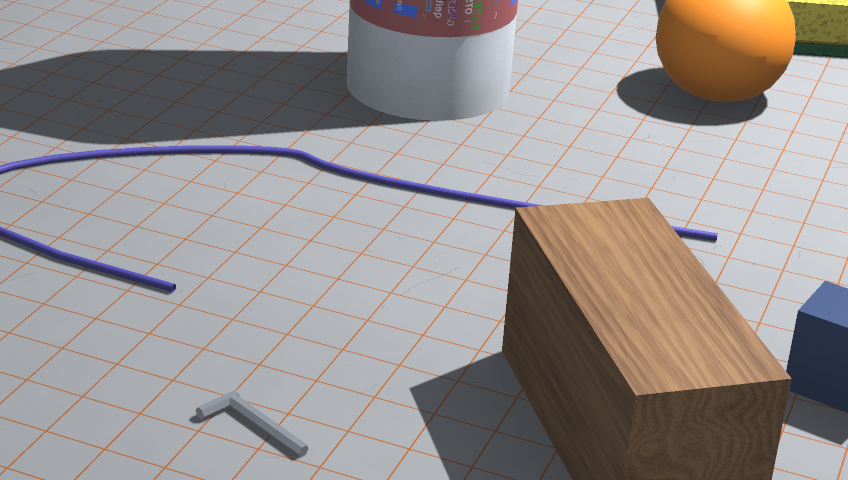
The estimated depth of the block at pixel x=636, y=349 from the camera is 48.8 cm.
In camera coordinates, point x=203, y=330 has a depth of 58.8 cm.
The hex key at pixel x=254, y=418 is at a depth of 53.9 cm.
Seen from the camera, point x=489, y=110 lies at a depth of 76.0 cm.
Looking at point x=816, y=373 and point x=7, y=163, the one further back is point x=7, y=163.
